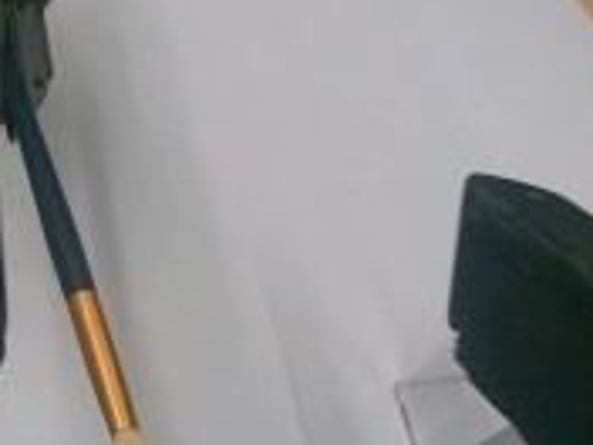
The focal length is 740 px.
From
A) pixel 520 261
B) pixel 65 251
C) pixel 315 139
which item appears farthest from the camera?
pixel 315 139

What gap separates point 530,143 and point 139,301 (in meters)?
0.264

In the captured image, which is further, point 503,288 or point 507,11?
point 507,11

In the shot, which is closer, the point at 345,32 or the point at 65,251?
the point at 65,251

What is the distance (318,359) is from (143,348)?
0.078 meters

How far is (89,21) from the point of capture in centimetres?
40.4

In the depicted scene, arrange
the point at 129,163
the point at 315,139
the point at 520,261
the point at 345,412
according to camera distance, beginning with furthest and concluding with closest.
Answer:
the point at 315,139
the point at 129,163
the point at 345,412
the point at 520,261

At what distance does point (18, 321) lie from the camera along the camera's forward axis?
293 millimetres

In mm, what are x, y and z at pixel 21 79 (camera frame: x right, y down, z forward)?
(-84, -44, 212)

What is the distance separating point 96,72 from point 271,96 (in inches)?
3.92

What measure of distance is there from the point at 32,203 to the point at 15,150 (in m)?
0.033

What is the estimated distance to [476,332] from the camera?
0.097 metres

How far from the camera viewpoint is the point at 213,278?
338mm

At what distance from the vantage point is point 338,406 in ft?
1.060

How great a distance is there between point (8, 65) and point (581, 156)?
362mm

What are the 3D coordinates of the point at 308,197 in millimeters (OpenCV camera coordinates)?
(5, -13, 384)

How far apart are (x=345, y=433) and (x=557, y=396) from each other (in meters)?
0.243

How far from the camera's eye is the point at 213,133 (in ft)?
1.273

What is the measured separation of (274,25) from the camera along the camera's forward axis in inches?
17.87

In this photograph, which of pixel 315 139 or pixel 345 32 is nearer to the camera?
pixel 315 139

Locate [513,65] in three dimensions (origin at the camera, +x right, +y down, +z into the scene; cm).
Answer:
(13.9, -10.3, 50.4)

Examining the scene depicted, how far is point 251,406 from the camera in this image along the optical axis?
1.016 ft

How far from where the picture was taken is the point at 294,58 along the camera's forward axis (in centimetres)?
44.2
